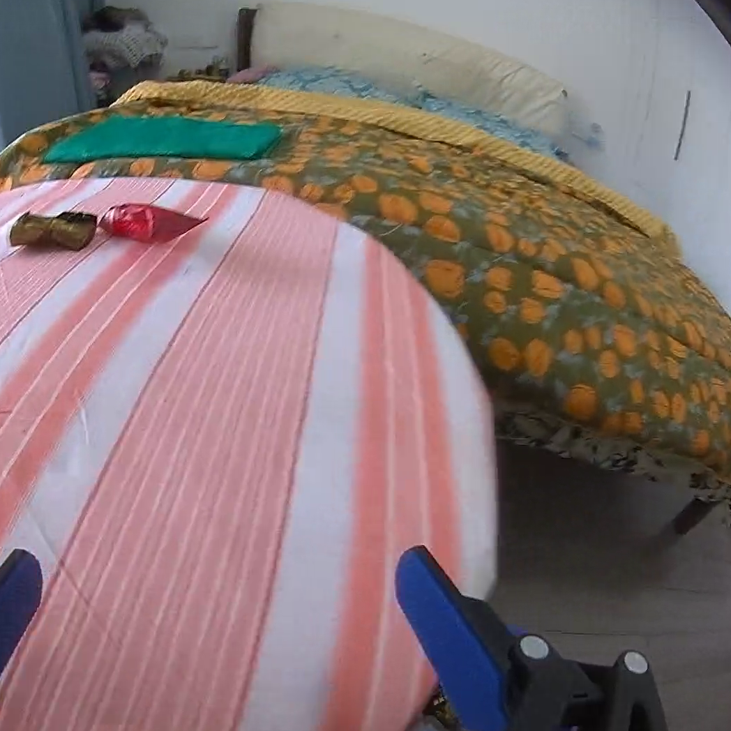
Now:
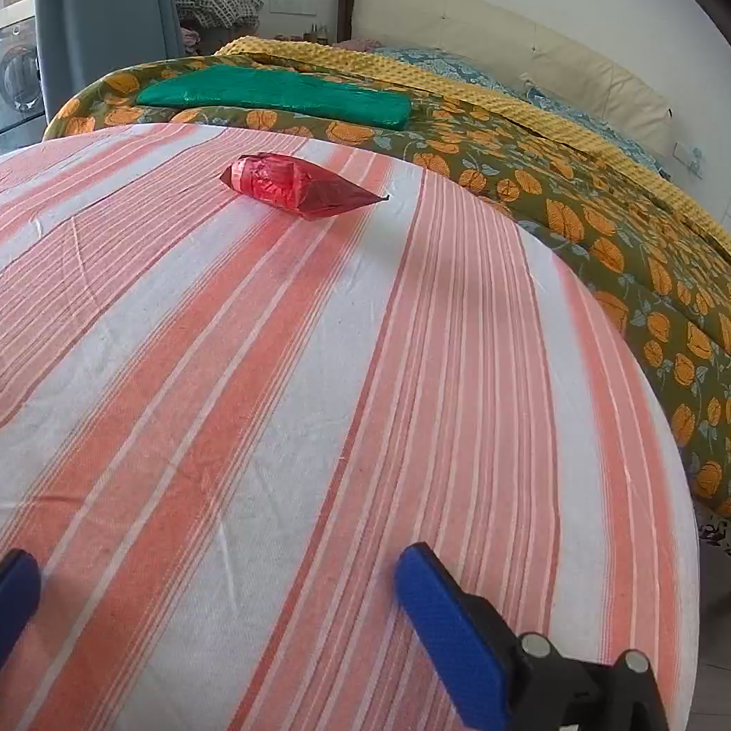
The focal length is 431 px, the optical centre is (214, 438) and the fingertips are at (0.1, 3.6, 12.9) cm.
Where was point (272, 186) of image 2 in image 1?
[134, 226]
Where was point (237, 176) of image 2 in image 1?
[110, 222]
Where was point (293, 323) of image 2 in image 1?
[136, 310]
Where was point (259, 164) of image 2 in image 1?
[124, 212]
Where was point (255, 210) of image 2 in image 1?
[122, 244]
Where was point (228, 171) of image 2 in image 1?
[103, 219]
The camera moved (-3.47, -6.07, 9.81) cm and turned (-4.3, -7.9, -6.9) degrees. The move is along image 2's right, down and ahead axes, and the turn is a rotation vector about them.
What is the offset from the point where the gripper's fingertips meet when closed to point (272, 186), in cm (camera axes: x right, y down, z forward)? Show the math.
Match in image 1: (134, 226)
Lens distortion: too large to triangulate
Estimated depth ≈ 21.1 cm
Right of the camera ≈ 3.2 cm
Down from the camera ≈ -14.2 cm
Offset = (right, down, depth) − fingertips = (3.2, -14.2, 21.1) − (0.1, 3.6, 12.9) = (3.1, -17.8, 8.2) cm
Is that point where the fingertips would close? no
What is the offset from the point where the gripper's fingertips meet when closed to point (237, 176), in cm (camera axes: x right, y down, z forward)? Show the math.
Match in image 1: (110, 222)
Lens distortion: too large to triangulate
Estimated depth ≈ 23.1 cm
Right of the camera ≈ 1.4 cm
Down from the camera ≈ -16.3 cm
Offset = (right, down, depth) − fingertips = (1.4, -16.3, 23.1) − (0.1, 3.6, 12.9) = (1.3, -19.9, 10.2) cm
Is that point where the fingertips would close? no
